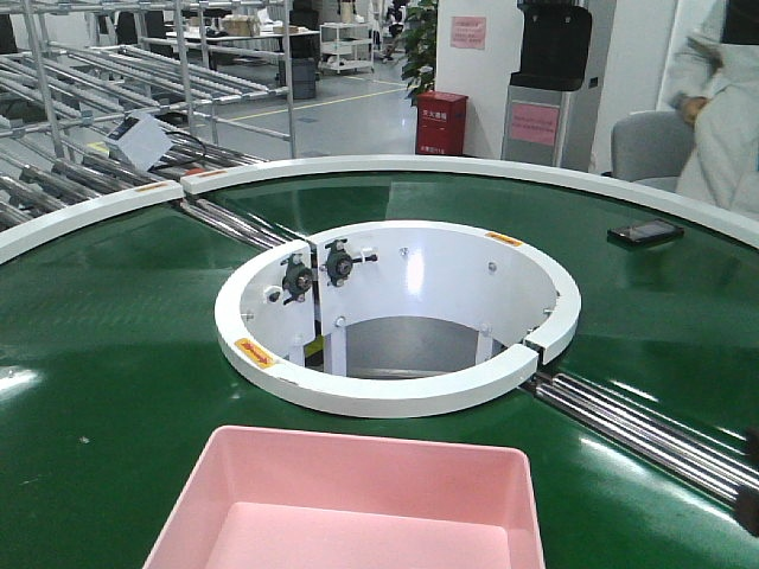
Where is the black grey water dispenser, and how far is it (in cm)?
(554, 109), 327.4 cm
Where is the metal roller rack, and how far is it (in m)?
(184, 90), 2.438 m
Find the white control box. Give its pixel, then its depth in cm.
(140, 141), 191.1 cm
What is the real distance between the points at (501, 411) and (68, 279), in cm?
87.3
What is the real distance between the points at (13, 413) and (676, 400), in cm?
91.1
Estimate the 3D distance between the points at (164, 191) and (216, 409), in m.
0.885
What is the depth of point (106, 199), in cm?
143.8
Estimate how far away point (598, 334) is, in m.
0.971
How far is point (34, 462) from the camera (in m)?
0.709
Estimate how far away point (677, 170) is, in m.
2.202
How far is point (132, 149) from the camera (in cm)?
189.6
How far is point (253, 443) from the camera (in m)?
0.618
